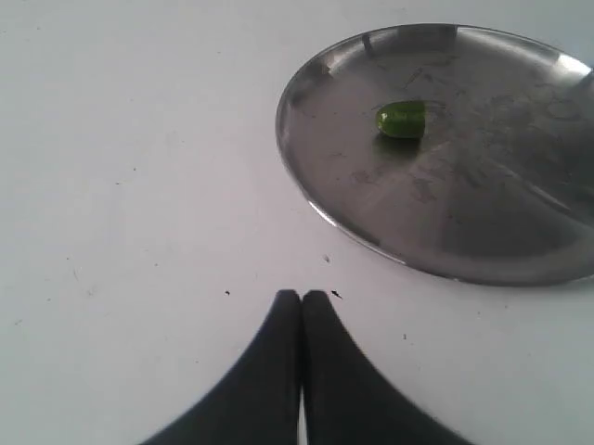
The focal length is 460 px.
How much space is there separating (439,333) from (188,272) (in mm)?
137

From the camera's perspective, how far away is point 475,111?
0.341 m

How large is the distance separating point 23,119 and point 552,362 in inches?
15.13

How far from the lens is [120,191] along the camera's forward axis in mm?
301

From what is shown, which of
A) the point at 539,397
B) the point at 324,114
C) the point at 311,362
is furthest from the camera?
the point at 324,114

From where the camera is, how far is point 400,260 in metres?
0.254

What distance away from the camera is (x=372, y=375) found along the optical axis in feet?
0.256

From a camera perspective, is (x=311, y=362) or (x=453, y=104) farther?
(x=453, y=104)

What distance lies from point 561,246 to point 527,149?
0.259ft

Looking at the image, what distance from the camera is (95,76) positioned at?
0.394m

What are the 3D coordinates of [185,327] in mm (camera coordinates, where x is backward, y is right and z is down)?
(-234, -56, 64)

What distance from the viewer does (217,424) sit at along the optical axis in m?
0.063

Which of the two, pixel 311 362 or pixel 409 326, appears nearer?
pixel 311 362

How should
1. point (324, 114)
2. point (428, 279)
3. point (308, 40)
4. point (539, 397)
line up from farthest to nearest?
point (308, 40)
point (324, 114)
point (428, 279)
point (539, 397)

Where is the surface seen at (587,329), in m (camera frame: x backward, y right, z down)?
(-0.230, 0.146, 0.064)

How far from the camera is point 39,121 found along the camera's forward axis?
352 mm

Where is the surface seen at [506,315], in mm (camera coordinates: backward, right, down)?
(-235, 108, 58)

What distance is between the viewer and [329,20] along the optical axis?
1.487ft

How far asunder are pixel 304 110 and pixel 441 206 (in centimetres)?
12.7

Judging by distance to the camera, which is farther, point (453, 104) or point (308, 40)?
point (308, 40)

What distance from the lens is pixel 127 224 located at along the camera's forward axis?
281 millimetres

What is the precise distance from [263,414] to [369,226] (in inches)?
8.48

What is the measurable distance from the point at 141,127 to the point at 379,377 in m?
0.311
